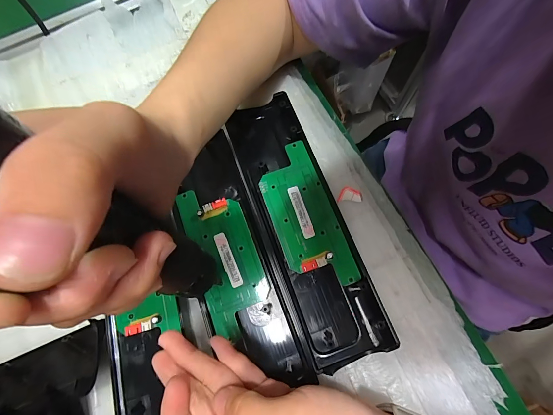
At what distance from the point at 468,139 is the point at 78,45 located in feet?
1.366

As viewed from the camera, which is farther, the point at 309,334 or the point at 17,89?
the point at 17,89

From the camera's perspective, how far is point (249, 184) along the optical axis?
0.275 meters

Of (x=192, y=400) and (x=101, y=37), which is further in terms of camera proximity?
(x=101, y=37)

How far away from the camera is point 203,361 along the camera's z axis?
0.600ft

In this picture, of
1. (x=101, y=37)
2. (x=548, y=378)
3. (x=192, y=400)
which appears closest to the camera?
(x=192, y=400)

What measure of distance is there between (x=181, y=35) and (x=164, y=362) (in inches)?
13.39

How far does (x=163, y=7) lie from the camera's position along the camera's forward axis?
0.342 metres

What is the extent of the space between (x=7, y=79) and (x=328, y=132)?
1.208 ft

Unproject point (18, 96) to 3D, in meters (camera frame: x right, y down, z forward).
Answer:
(-0.286, -0.123, 0.314)

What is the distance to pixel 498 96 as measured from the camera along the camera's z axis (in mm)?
198

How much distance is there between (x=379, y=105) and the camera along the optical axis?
1.132 metres

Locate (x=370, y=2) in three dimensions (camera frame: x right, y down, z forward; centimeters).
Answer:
(7.2, -15.5, 21.5)

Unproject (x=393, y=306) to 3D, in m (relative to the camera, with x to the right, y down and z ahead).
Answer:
(0.100, 0.085, 0.241)

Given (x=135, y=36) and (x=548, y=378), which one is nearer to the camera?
(x=135, y=36)

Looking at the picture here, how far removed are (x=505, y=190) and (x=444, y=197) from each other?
0.213 feet

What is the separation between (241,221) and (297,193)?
57 mm

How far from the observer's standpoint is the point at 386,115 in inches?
45.73

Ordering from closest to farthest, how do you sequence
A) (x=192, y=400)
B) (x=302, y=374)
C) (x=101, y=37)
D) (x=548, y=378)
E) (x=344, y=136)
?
(x=192, y=400) → (x=302, y=374) → (x=344, y=136) → (x=101, y=37) → (x=548, y=378)

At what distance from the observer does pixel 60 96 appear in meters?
0.316

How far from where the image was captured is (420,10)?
20.8cm

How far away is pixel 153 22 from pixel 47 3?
933 millimetres

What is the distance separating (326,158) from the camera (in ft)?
0.933
